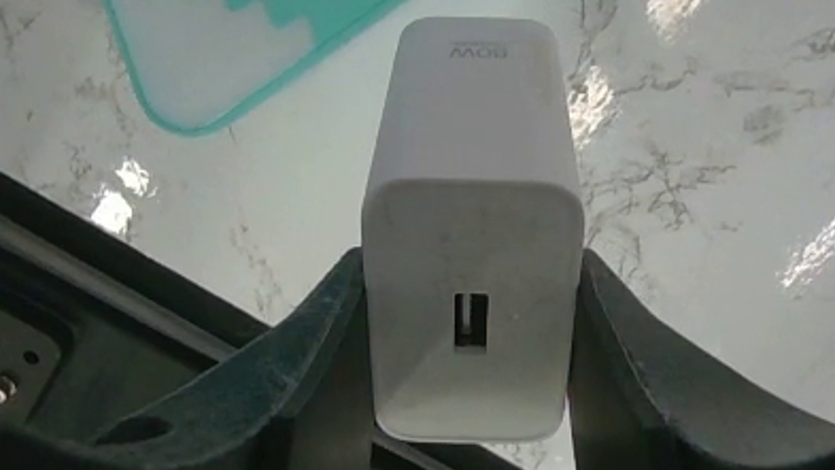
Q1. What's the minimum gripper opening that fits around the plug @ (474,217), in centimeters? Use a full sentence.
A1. The real-world width of the plug @ (474,217) is close to 3.2 centimeters.

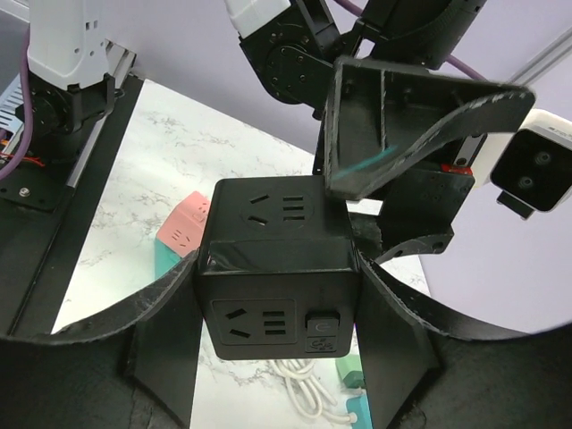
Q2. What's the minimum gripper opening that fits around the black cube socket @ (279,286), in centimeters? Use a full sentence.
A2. The real-world width of the black cube socket @ (279,286) is close to 5.5 centimeters.

